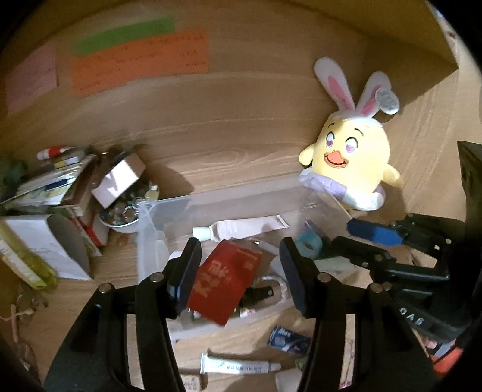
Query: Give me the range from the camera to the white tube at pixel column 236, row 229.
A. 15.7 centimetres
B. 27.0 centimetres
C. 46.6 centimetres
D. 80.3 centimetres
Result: B.
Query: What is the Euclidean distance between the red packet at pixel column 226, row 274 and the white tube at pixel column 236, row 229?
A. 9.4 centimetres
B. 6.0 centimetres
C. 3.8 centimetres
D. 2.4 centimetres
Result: A.
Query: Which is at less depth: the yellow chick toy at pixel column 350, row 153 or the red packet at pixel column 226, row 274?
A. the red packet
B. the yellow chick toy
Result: A.
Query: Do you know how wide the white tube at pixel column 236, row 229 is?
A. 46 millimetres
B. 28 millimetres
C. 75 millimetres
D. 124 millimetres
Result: B.
